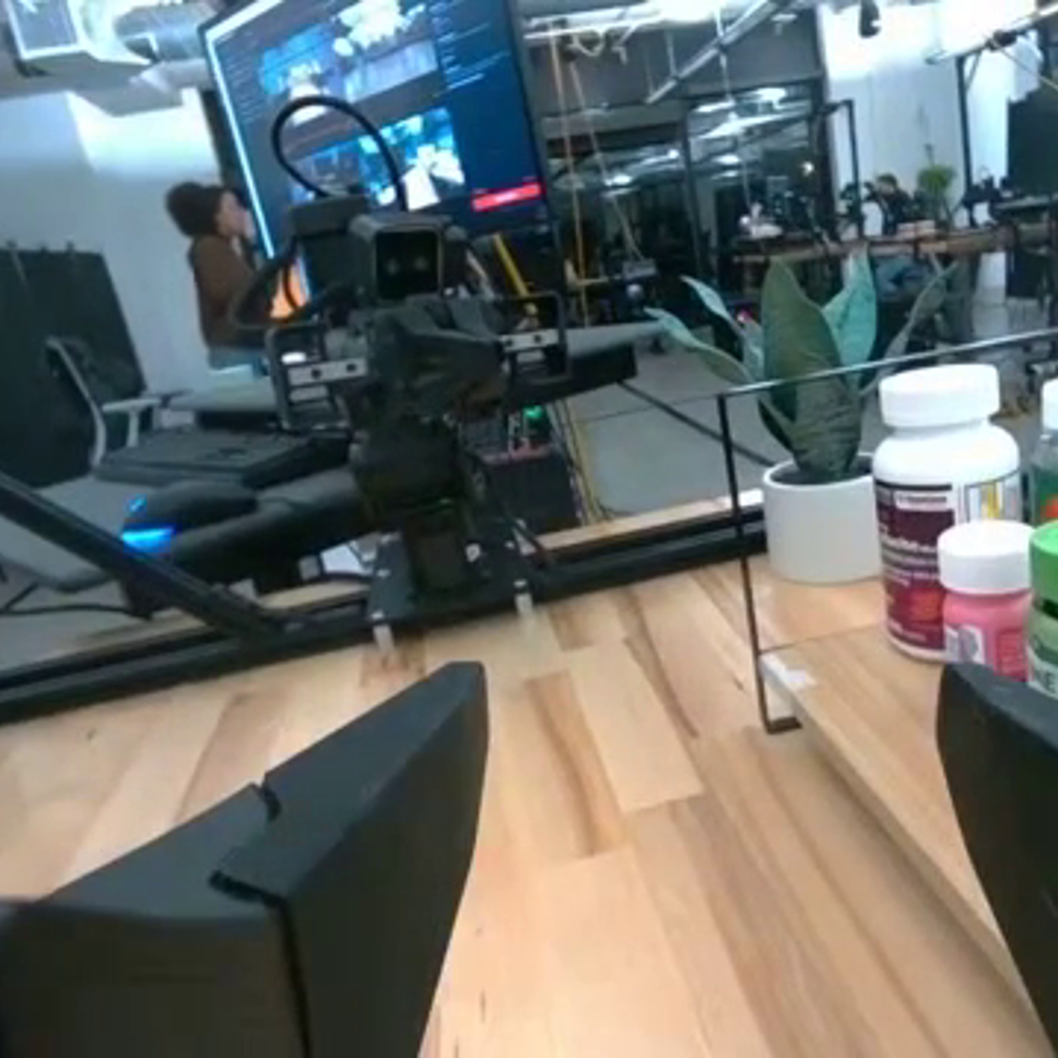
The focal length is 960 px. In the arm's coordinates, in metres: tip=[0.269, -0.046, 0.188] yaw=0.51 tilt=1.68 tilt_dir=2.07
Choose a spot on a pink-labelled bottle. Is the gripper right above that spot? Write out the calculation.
Pink-labelled bottle: pixel (983, 548)
Going straight down, the gripper lands: below the picture
Offset right in the picture ≈ 0.113 m
Offset up in the picture ≈ 0.257 m
Picture right, in the arm's axes = (cos(yaw), sin(yaw)) = (cos(0.51), sin(0.51)) = (0.873, 0.488)
Picture up, in the arm's axes = (-sin(yaw), cos(yaw)) = (-0.488, 0.873)
Move = offset right * picture right + offset up * picture up = 0.113 * (0.873, 0.488) + 0.257 * (-0.488, 0.873) = (-0.027, 0.280) m
New position = tip + move = (0.269, -0.046) + (-0.027, 0.280) = (0.242, 0.234) m
Length of the move = sqrt((-0.027)^2 + 0.280^2) = 0.281 m
Lined up (within 0.02 m)? 0.281 >= 0.02, so no
